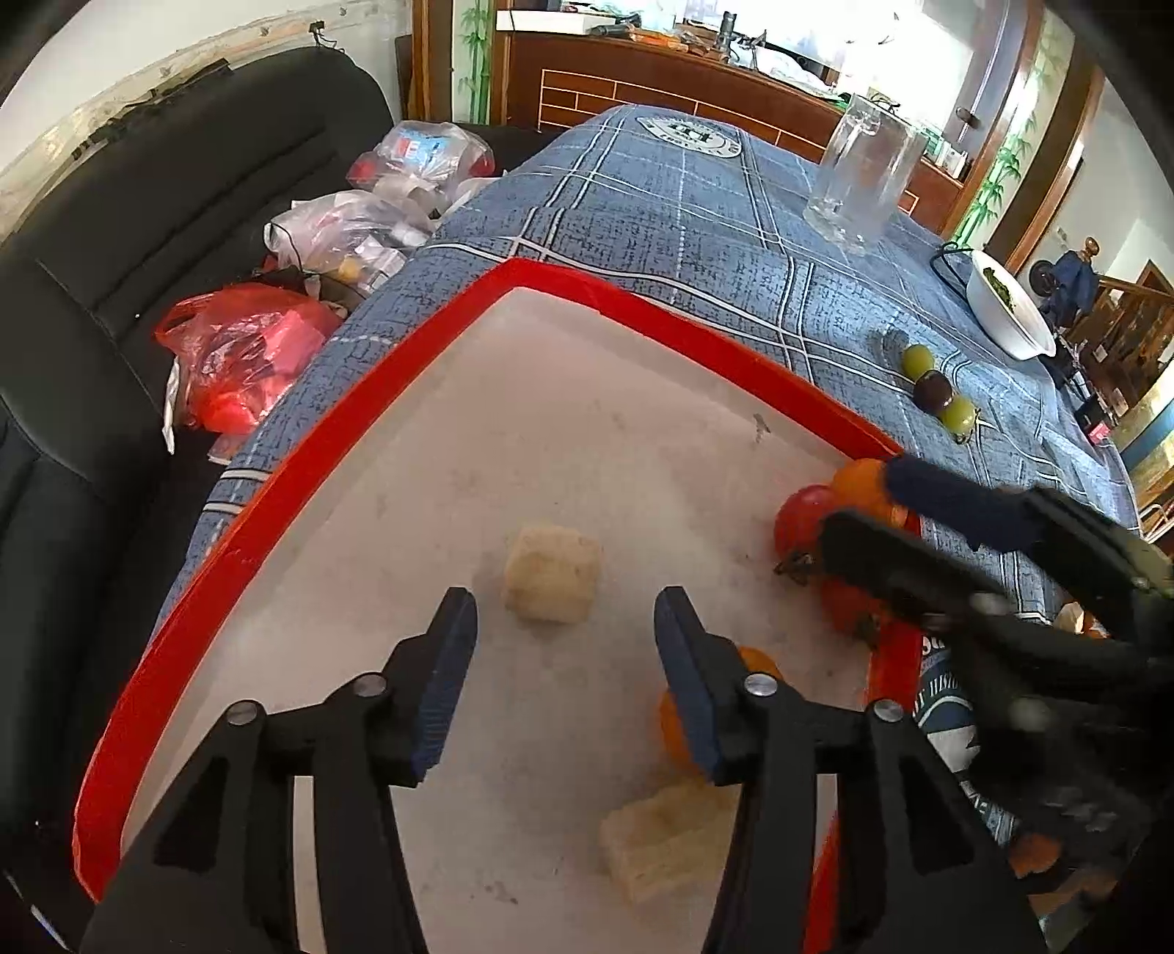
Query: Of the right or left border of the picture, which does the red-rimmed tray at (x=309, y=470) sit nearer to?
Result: left
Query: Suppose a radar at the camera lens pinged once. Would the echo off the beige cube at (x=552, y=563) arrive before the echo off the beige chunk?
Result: no
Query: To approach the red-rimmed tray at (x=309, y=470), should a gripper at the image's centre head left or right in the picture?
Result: left
